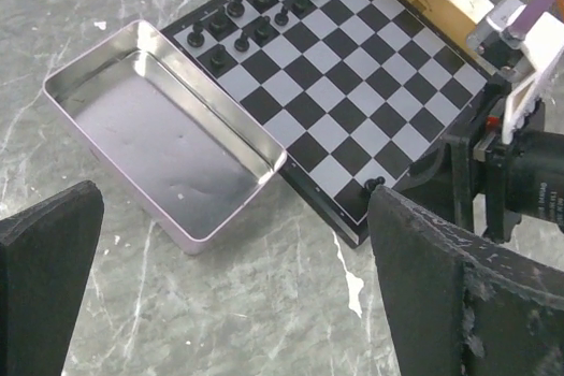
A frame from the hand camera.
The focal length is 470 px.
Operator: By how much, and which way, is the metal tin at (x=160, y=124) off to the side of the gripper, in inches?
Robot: 3.2in to the left
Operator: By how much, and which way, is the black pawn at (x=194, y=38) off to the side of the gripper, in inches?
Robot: 2.2in to the left
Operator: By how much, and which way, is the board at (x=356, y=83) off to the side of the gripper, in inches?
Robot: 4.5in to the right
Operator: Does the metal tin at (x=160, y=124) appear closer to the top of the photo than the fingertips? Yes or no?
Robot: yes
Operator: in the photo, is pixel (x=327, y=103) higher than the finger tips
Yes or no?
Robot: yes
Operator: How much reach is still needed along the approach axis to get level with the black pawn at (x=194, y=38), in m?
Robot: 0.292m
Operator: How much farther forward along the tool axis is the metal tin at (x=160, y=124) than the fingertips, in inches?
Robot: 8.1in
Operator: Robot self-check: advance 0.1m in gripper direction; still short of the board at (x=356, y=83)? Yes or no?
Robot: yes
